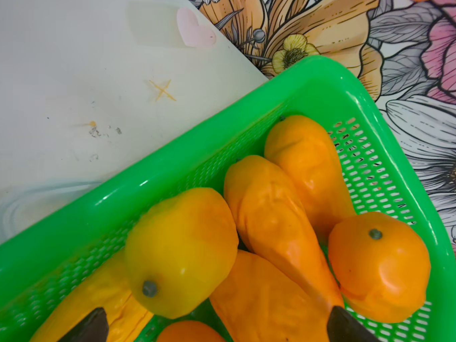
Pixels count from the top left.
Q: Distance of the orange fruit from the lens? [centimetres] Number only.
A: 13.0
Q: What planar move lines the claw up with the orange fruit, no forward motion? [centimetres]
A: 2.9 right / 3.8 down
